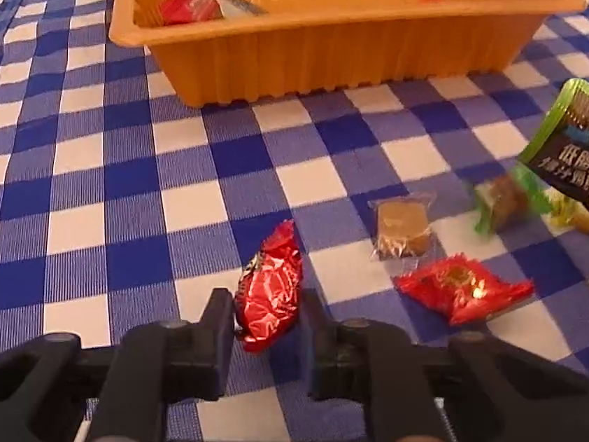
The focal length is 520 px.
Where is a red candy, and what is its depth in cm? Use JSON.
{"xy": [273, 275], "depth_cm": 15.1}
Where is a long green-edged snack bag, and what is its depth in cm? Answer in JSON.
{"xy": [587, 152], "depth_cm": 17.2}
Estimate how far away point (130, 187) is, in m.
0.25
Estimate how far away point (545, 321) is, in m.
0.18
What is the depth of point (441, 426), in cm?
6.3
